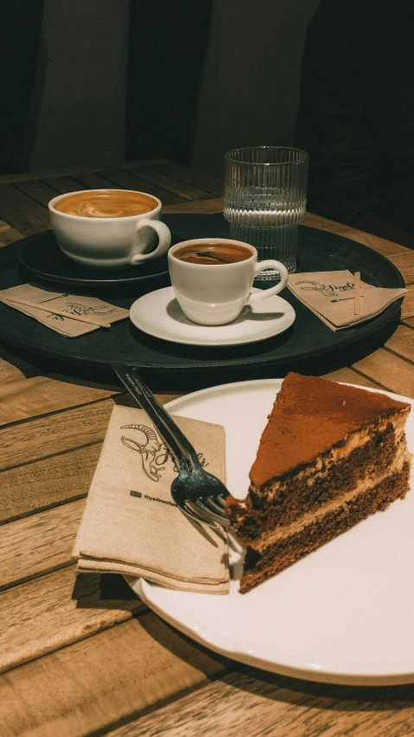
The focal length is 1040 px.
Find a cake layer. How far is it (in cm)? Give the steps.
Location: (319, 482)
Edge pixels: (234, 528), (402, 433)
Span in the image = √((402 − 234)² + (528 − 433)²) = 193 px
Physical span ≈ 11.4 cm
Depth = focal length × physical span / span in the image = 1040 × 11.4 / 193 = 61.4 cm
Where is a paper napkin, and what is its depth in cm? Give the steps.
Location: (149, 509)
Edge pixels: (129, 408), (168, 586)
Span in the image = √((168 − 129)² + (586 − 408)²) = 182 px
Physical span ≈ 9.7 cm
Depth = focal length × physical span / span in the image = 1040 × 9.7 / 182 = 55.4 cm
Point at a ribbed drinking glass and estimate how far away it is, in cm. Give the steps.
Location: (267, 200)
Edge pixels: (262, 146), (274, 278)
Span in the image = √((274 − 262)² + (278 − 146)²) = 133 px
Physical span ≈ 11.6 cm
Depth = focal length × physical span / span in the image = 1040 × 11.6 / 133 = 90.7 cm
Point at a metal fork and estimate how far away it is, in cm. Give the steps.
Location: (189, 467)
Edge pixels: (122, 363), (222, 528)
Span in the image = √((222 − 122)² + (528 − 363)²) = 193 px
Physical span ≈ 10.8 cm
Depth = focal length × physical span / span in the image = 1040 × 10.8 / 193 = 58.2 cm
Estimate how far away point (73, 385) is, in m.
0.73
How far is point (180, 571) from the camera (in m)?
0.53
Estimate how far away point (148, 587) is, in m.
0.52
